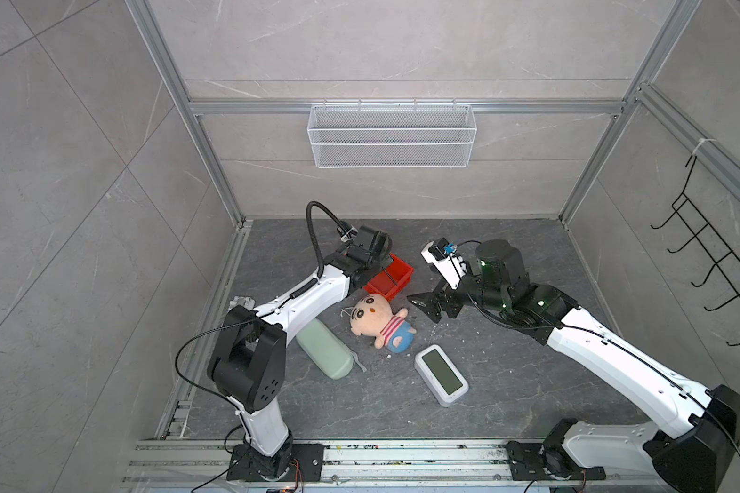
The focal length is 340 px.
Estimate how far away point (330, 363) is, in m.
0.877
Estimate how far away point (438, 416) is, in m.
0.816
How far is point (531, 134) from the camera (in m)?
1.025
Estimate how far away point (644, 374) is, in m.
0.441
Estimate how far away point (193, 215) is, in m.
1.002
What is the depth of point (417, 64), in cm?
86.7
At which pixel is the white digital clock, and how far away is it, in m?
(448, 385), 0.817 m
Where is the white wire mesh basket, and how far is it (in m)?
(432, 139), 0.904 m
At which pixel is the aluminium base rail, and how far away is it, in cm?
(164, 475), 74.0 cm
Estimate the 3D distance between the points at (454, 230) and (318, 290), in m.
0.733
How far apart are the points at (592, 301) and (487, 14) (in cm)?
83.2
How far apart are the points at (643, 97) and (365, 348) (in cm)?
97.5
